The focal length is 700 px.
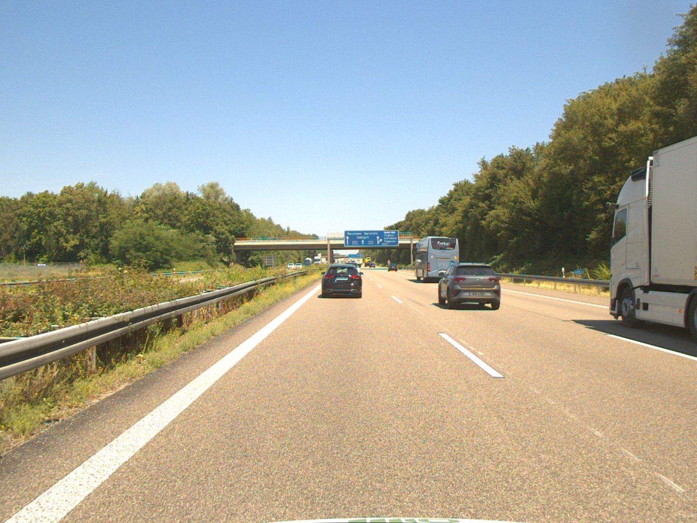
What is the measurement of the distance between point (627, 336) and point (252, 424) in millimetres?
10956

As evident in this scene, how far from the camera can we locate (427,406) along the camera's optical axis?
752cm

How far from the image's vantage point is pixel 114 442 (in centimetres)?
601

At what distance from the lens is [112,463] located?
5434 mm

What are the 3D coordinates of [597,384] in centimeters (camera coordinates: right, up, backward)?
(324, -152, -909)

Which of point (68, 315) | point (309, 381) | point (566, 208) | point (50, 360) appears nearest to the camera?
point (50, 360)

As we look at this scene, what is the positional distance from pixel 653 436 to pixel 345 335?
9.09 m

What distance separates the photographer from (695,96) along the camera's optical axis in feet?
116

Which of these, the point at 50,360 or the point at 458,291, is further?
the point at 458,291

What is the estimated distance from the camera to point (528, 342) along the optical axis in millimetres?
13950

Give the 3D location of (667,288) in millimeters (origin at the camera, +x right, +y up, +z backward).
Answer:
(7343, -589, -16003)

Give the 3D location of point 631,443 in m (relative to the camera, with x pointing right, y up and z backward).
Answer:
(2.46, -1.51, -6.07)

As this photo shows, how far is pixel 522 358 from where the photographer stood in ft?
37.7

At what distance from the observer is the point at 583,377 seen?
9.69m

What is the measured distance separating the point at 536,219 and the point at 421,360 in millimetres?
58280

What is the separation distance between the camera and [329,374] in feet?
32.1

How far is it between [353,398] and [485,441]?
2160 mm

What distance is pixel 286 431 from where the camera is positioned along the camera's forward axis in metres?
6.41

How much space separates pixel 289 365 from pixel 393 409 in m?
3.48

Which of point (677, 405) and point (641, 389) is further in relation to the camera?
point (641, 389)

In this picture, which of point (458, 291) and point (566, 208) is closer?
point (458, 291)

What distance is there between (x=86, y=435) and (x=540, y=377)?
5930mm

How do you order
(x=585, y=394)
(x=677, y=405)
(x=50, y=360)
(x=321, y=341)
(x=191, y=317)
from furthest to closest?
(x=191, y=317) → (x=321, y=341) → (x=585, y=394) → (x=677, y=405) → (x=50, y=360)
